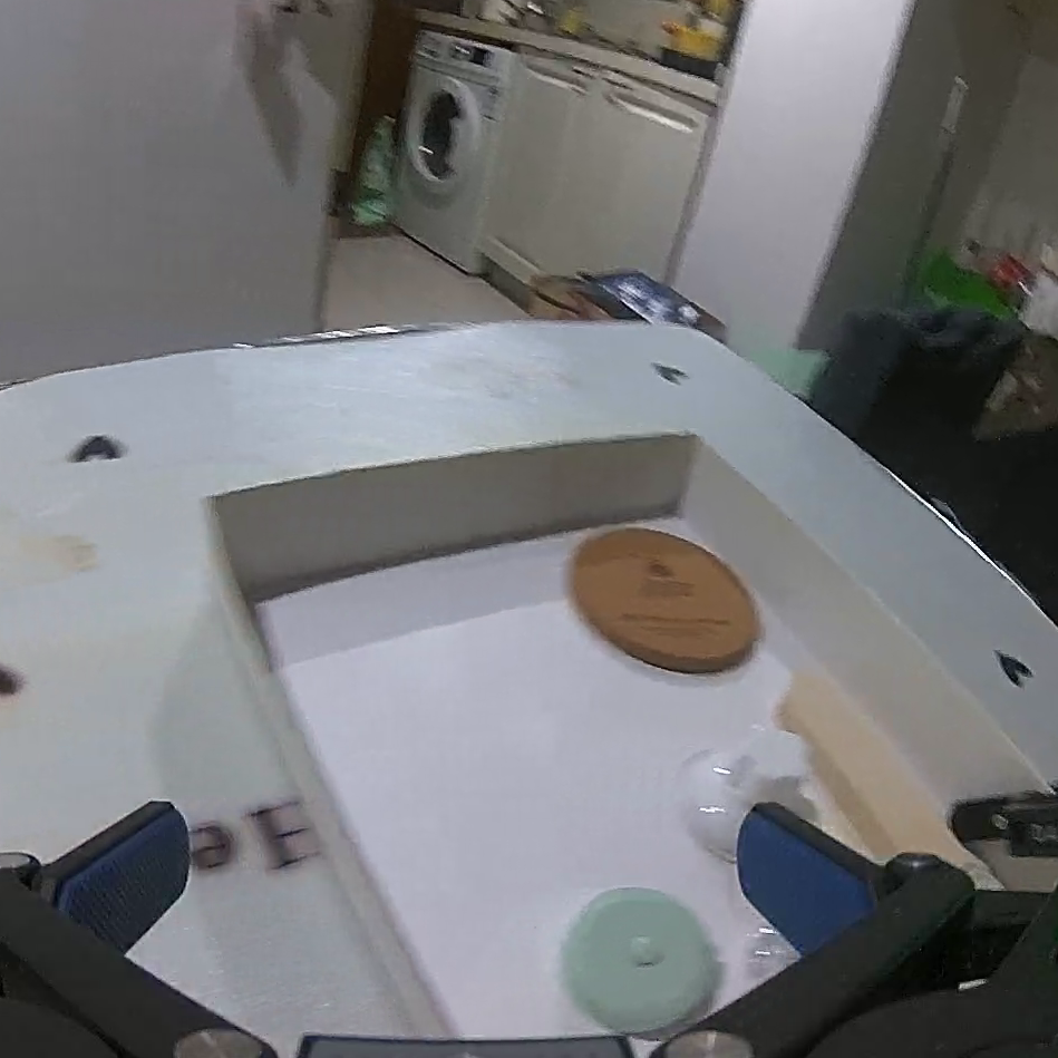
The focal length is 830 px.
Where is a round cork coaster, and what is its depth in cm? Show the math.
Location: (653, 594)
Edge pixels: (572, 563), (758, 638)
Span in the image = √((758 - 572)² + (638 - 563)²) = 201 px
True span ≈ 9.9 cm
Distance from the camera = focal length × true span / span in the image = 830 × 9.9 / 201 = 40.9 cm
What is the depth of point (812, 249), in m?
1.547
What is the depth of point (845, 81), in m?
1.328
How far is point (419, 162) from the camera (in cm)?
272.9
